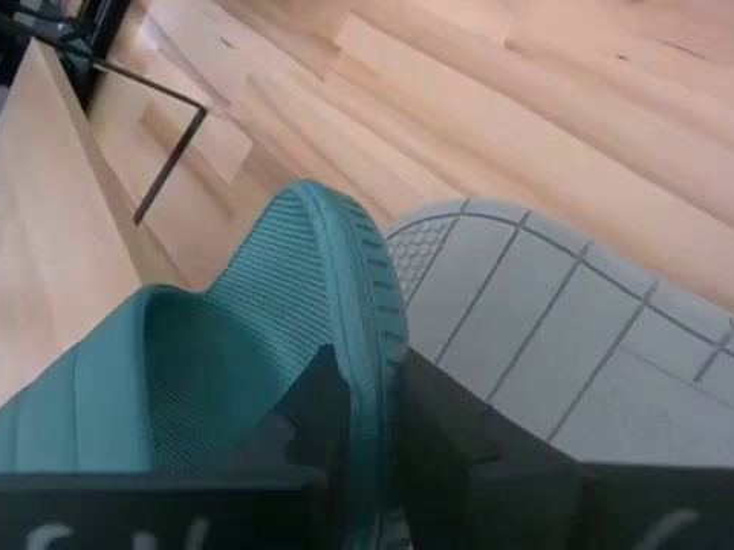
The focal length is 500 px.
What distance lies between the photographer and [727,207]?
22.4 centimetres

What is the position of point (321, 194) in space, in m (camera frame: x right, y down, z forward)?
(-0.011, -0.019, 0.116)

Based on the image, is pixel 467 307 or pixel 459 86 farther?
pixel 459 86

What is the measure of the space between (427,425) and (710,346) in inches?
5.67

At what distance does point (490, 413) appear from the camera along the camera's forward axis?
7.6cm

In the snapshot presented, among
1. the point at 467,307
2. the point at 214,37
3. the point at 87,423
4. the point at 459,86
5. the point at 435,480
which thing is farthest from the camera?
the point at 214,37

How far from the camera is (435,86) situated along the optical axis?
0.310 meters

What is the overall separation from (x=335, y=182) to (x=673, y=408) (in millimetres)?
238

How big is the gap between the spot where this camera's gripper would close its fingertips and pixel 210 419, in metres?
0.053

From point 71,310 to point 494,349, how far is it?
213 millimetres

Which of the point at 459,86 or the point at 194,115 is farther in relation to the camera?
the point at 194,115

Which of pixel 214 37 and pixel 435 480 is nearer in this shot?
pixel 435 480

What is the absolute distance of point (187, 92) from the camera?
46.1 cm

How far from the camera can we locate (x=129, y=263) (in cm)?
22.1

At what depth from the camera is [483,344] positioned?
0.207m

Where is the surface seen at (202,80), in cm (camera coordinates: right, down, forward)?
(-15.4, -18.3, 45.0)

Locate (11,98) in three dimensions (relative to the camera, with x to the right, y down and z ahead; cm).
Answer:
(-25.4, -12.7, 33.0)

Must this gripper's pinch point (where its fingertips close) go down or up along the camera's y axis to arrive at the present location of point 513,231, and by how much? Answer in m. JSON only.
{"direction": "up", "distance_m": 0.037}

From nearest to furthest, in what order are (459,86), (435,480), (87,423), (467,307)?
(435,480) < (87,423) < (467,307) < (459,86)

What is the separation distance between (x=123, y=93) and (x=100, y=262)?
38.2 centimetres

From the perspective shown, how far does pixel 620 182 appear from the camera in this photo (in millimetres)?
248

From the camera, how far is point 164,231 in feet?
1.494

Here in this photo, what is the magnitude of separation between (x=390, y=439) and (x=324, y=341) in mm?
33

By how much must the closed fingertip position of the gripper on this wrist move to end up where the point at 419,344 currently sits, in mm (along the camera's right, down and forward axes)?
(22, 11, 111)

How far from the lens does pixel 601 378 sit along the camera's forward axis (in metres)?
0.188

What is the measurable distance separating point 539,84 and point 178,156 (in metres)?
0.327

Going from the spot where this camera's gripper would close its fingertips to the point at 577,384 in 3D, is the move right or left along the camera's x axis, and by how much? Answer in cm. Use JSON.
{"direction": "right", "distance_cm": 7.7}
